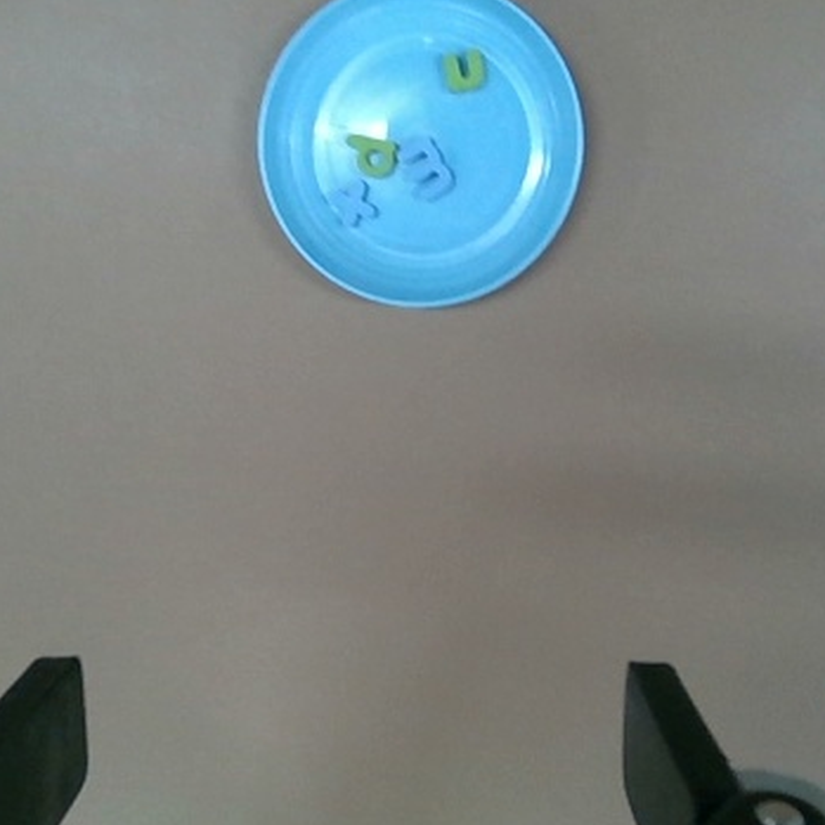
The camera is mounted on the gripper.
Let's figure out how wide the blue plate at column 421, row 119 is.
About 7.9 inches.

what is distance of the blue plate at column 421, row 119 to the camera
About 22.7 inches.

